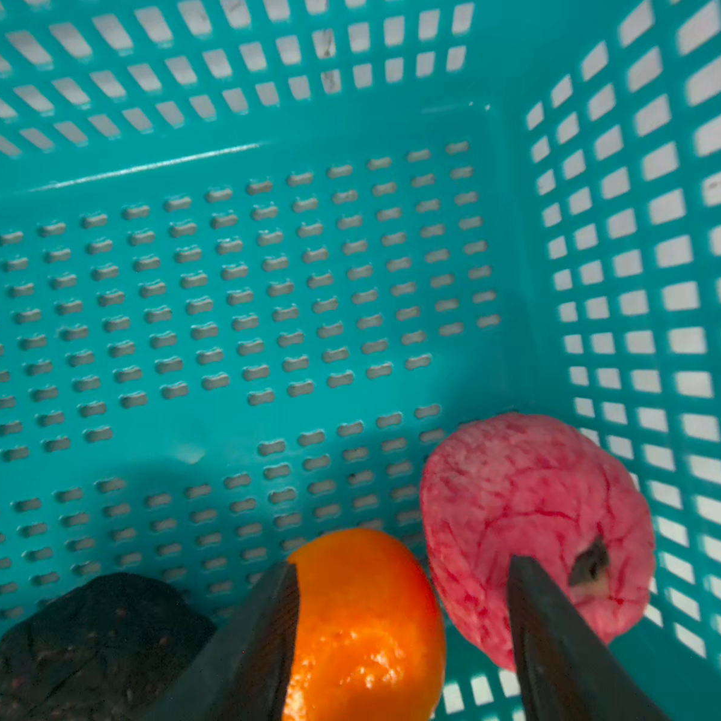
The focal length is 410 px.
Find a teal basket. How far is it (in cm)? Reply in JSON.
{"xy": [223, 244], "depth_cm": 15.2}
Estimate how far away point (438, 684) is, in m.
0.128
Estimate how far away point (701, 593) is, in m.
0.129
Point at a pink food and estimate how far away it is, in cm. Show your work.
Pixel: (523, 491)
Edge pixels: (430, 563), (646, 503)
Apparent size = sqrt((646 - 430)**2 + (563 - 503)**2) = 224 px
Actual size ~ 6.6 cm
Depth = focal length * actual size / apparent size = 410 * 6.6 / 224 = 12.1 cm
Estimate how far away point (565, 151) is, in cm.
13.6
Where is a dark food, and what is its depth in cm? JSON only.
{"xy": [87, 662], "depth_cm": 12.8}
